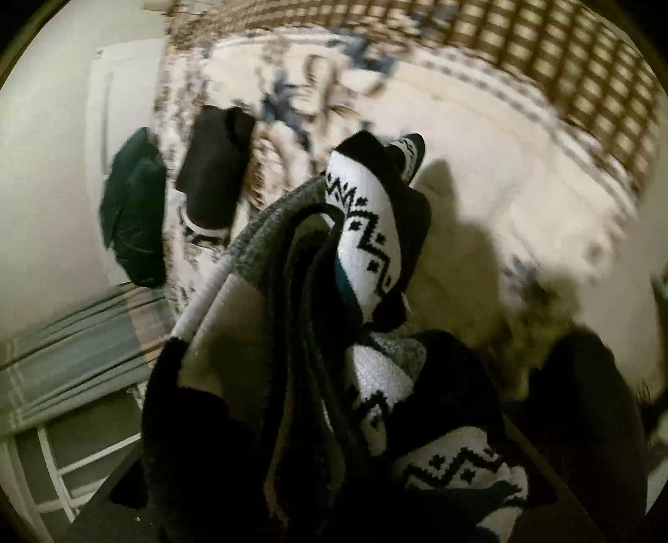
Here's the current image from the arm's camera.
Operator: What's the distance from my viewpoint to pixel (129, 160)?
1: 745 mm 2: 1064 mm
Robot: 2: 1064 mm
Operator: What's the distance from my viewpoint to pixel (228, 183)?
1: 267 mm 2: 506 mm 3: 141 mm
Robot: 2: 506 mm
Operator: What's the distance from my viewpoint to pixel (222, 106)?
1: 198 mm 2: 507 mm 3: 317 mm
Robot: 2: 507 mm
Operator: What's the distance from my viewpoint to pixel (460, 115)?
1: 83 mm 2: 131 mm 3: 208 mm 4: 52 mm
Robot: 3: 208 mm
